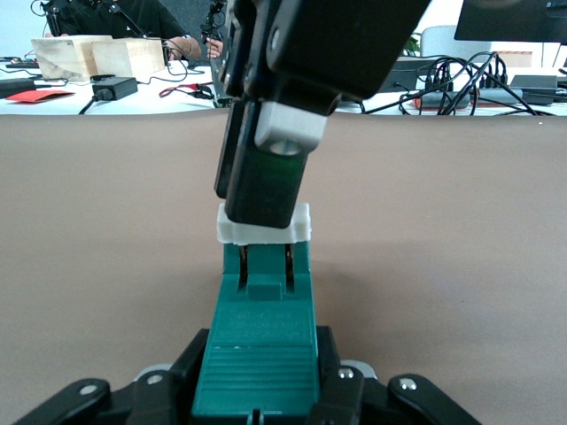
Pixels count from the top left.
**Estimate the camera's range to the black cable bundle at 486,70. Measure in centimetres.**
65.7 centimetres

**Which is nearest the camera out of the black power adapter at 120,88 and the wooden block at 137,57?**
the black power adapter

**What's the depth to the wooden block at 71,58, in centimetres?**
85.0 centimetres

